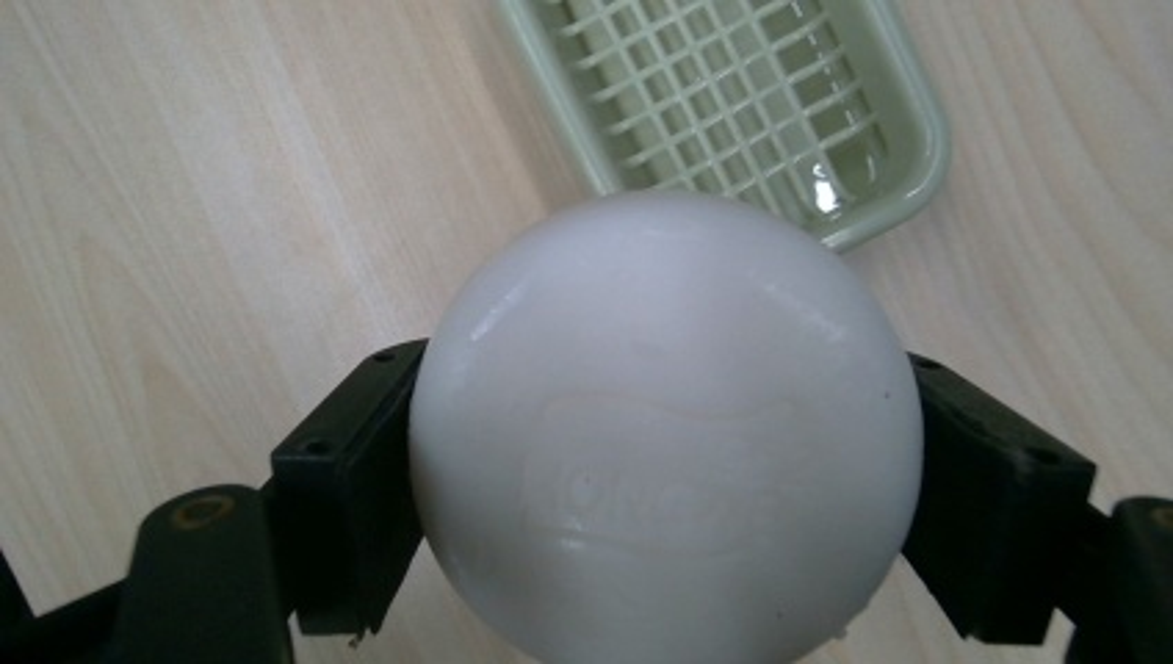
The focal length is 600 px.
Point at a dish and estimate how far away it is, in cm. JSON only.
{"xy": [734, 95], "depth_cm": 16.3}
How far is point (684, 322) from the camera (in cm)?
6.6
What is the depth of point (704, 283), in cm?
6.7
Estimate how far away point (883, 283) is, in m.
0.18
